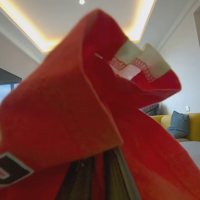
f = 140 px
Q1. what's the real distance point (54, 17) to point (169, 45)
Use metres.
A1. Around 2.153 metres

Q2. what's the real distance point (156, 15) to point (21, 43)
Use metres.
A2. Around 2.429 metres

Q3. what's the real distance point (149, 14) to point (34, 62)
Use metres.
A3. Around 2.442 metres

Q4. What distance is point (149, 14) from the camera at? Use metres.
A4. Around 2.198 metres

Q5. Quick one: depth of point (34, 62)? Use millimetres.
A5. Around 2988 millimetres

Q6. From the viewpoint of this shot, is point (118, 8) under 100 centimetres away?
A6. No

